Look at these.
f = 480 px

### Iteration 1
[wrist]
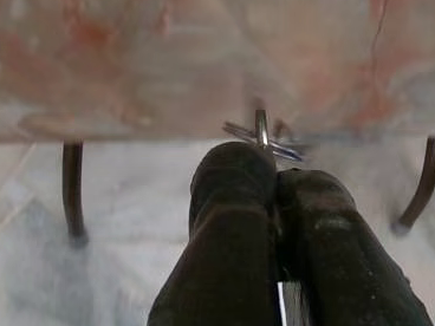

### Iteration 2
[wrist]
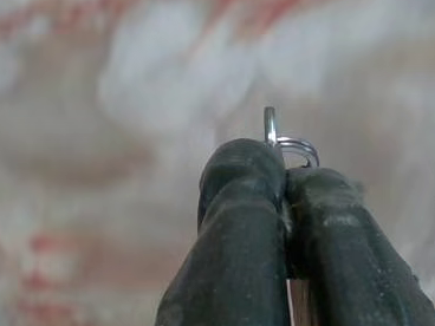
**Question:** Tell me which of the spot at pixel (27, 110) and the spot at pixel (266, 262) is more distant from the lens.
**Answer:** The spot at pixel (27, 110).

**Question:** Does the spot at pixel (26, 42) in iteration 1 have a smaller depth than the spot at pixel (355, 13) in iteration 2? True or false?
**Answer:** False.

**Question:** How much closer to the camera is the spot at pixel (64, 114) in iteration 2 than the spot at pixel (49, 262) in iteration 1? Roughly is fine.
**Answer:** 466 mm.

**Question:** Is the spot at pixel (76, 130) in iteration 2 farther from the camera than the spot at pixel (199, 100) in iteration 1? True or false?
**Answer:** False.

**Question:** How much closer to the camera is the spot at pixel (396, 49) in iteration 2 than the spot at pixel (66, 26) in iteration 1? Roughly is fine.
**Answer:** 88 mm.

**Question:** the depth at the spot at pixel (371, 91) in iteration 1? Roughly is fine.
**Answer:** About 423 mm.

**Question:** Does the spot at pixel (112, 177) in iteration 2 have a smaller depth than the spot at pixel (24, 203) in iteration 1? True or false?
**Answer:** True.

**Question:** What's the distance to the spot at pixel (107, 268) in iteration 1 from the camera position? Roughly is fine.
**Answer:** About 673 mm.

